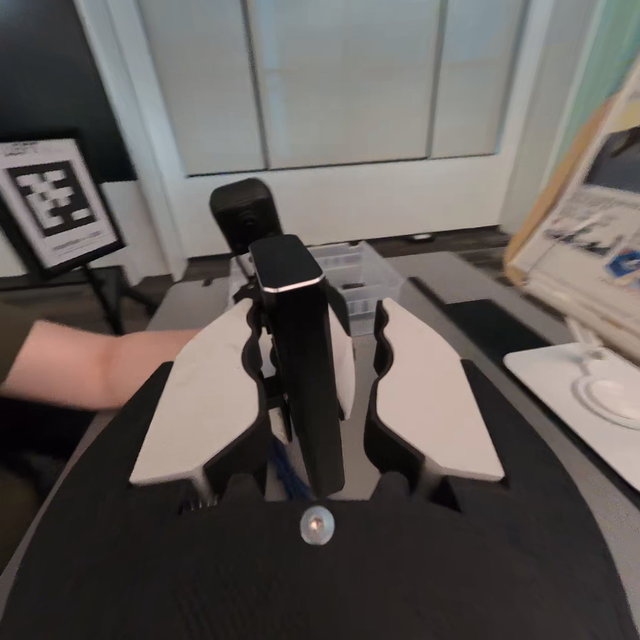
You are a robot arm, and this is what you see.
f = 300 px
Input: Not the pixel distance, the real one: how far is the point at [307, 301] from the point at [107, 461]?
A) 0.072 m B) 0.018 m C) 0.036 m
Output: A)
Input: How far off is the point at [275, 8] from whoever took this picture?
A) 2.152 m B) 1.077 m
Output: A)
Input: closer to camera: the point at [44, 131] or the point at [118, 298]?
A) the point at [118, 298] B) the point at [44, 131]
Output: B)
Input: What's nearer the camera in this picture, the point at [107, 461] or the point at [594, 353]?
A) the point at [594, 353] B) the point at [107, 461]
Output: B)
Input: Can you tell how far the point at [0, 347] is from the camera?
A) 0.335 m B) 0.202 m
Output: A)
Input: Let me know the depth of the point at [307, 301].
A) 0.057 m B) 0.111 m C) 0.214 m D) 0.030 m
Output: B)
